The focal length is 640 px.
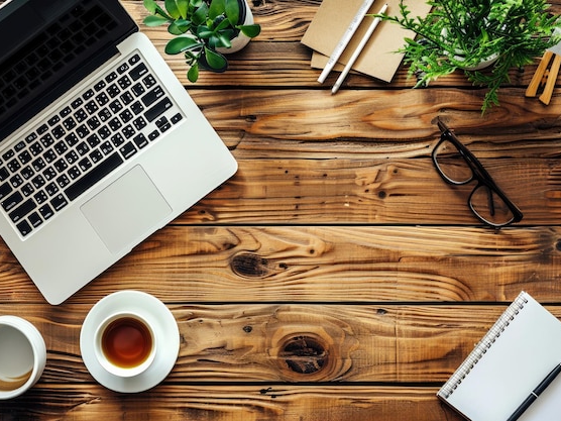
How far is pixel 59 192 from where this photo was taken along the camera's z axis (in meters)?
1.05

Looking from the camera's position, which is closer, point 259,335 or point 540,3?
point 540,3

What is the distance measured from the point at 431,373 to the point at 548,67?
22.3 inches

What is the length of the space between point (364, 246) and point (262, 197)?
0.64 feet

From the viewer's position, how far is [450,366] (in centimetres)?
110

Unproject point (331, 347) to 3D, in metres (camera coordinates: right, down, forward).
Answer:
(0.09, 0.23, 1.10)

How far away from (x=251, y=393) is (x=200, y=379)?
9cm

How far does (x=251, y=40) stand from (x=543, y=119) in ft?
1.73

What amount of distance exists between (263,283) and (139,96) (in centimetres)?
37

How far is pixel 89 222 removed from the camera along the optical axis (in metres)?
1.06

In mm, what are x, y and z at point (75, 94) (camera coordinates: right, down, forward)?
(-336, -190, 1055)

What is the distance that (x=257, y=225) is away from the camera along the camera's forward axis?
1117 millimetres

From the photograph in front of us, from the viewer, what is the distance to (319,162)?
3.67 ft

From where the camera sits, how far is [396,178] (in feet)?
3.67

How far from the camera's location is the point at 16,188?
1.04 meters

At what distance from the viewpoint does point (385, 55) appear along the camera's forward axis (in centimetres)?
111

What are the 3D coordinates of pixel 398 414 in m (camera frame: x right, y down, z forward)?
(0.20, 0.35, 1.09)

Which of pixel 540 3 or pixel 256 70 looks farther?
pixel 256 70

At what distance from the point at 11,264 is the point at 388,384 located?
26.8 inches

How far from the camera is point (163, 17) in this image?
103 cm
